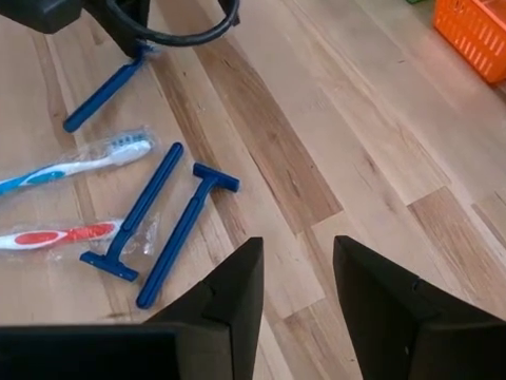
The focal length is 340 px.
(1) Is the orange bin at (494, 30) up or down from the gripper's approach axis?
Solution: up
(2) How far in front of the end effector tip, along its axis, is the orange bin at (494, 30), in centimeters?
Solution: 20.1 centimeters
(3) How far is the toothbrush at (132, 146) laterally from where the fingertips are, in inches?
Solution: left 5.0 inches
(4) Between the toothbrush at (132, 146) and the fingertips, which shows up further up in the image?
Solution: the toothbrush at (132, 146)
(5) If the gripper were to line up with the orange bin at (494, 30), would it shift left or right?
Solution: right
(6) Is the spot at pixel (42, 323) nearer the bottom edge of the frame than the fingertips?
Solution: yes
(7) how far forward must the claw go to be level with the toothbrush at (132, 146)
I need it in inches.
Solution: 7.1 inches
